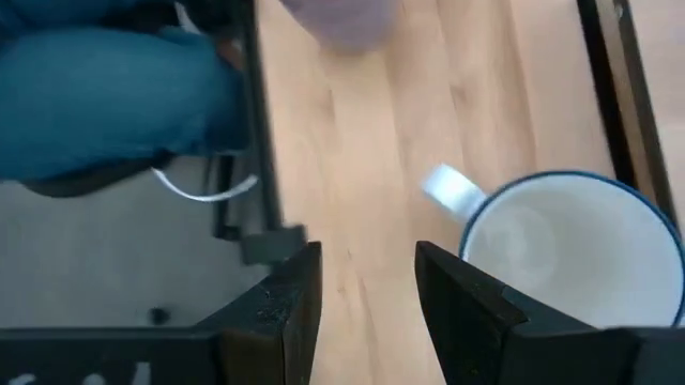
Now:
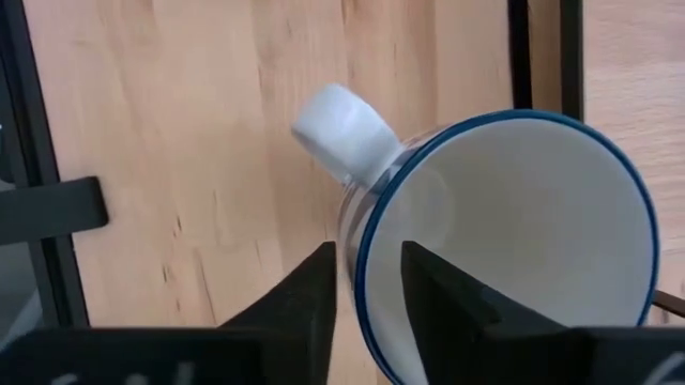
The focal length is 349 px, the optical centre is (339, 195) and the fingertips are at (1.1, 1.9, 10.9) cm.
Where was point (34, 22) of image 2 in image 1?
[277, 136]
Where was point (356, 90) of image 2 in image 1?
[468, 158]
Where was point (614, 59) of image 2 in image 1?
out of view
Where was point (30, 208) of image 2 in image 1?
[269, 243]
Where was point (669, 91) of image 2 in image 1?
out of view
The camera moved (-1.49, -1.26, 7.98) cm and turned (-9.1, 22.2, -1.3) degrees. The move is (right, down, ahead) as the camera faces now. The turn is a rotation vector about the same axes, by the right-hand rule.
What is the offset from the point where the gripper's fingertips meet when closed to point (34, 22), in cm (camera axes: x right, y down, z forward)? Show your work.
In image 1: (277, 136)
Lens distortion: small
Corrected for the turn = (277, 136) rotated by (9.1, -22.2, 1.3) degrees = (114, 57)
Parallax in x = 114 − 34 = 80 px
Pixels from centre = 114 − 339 = -225 px
Depth = (focal length × move right − pixels from centre × move ahead) / parallax = (349 × (-1.49) − (-225) × 7.98) / 80 = (-520.01 − (-1795.5)) / 80 = 1275.49 / 80 = 15.9 cm
Right of the camera = (x − centre x) × depth / focal length = (34 − 339) × 15.9 / 349 = -13.9 cm
Down from the camera = (y − centre y) × depth / focal length = (22 − 195) × 15.9 / 349 = -7.9 cm
From the fingertips = (right, down, depth) − fingertips = (-13.9, -7.9, 15.9) − (1.1, 1.9, 10.9) = (-15.0, -9.8, 5.0) cm
Would the fingertips close on that exact spot? no
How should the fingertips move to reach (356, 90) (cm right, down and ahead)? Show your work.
In image 1: (468, 158)
Lens distortion: small
Corrected for the turn = (468, 158) rotated by (9.1, -22.2, 1.3) degrees = (330, 105)
Parallax in x = 330 − 356 = -26 px
Pixels from centre = 330 − 339 = -9 px
Depth = (focal length × move right − pixels from centre × move ahead) / parallax = (349 × (-1.49) − (-9) × 7.98) / (-26) = (-520.01 − (-71.82)) / (-26) = -448.19 / (-26) = 17.2 cm
Right of the camera = (x − centre x) × depth / focal length = (356 − 339) × 17.2 / 349 = 0.8 cm
Down from the camera = (y − centre y) × depth / focal length = (90 − 195) × 17.2 / 349 = -5.2 cm
From the fingertips = (right, down, depth) − fingertips = (0.8, -5.2, 17.2) − (1.1, 1.9, 10.9) = (-0.3, -7.1, 6.3) cm
Would the fingertips close on that exact spot? no
